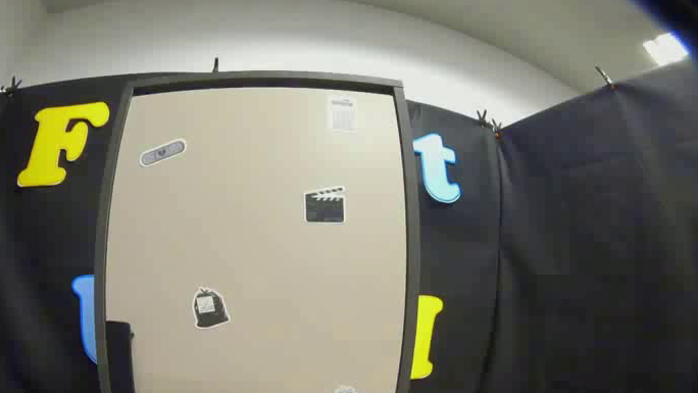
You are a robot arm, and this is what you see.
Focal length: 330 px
The clapperboard sticker seen at [325, 205] and the dark bag-shaped sticker seen at [209, 308]: which one is nearer to the camera? Tell me briefly.
The dark bag-shaped sticker is closer to the camera.
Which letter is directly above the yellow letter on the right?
The light blue letter t.
Any idea how far the spot seen at [258, 310] is from the clapperboard sticker seen at [325, 205]? Tell me briefly.
They're about 15.2 centimetres apart.
does the spot seen at [258, 310] sit further than 20 centimetres away from the lens
Yes.
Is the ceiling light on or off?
The ceiling light is on.
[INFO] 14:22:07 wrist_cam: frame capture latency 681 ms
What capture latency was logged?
The logged frame capture latency was 681 ms.
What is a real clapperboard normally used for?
It is used in filmmaking to mark takes and help sync picture with sound.
